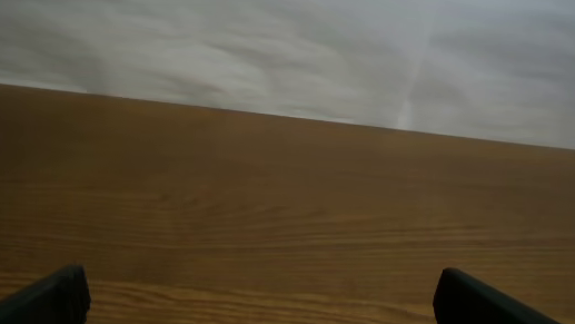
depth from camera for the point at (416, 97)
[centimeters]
About 65.6 centimeters

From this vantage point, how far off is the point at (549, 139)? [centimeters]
About 71.6 centimeters

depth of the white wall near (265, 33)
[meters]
About 0.583 meters

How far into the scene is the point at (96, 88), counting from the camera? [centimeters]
About 60.9 centimeters

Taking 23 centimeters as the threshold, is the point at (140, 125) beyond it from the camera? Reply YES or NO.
YES

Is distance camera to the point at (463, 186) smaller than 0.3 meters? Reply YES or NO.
NO

